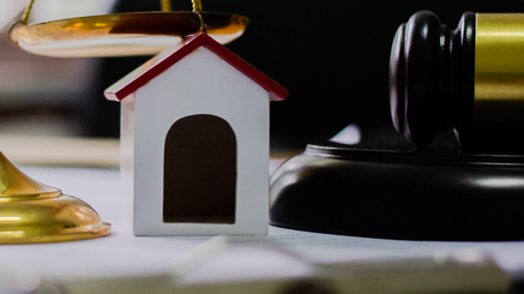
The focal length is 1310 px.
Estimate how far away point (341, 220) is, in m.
0.552
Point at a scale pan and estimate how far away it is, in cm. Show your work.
Location: (122, 33)
Edge pixels: (14, 42), (247, 23)
Size in pixels = sqrt((247 - 14)^2 + (42 - 23)^2) = 234 px
Real size ≈ 10.3 cm
Distance from the camera = focal length * real size / size in pixels = 1310 * 10.3 / 234 = 57.7 cm
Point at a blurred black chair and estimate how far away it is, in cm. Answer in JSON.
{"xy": [321, 21], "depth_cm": 151.2}
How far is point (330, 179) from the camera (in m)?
0.557
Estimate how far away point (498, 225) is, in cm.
52.6
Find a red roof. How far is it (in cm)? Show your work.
Location: (178, 57)
Edge pixels: (103, 93), (283, 88)
Size in pixels = sqrt((283 - 103)^2 + (93 - 88)^2) = 180 px
Real size ≈ 7.5 cm
Distance from the camera = focal length * real size / size in pixels = 1310 * 7.5 / 180 = 54.6 cm
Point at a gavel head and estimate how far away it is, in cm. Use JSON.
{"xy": [483, 81], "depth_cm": 54.8}
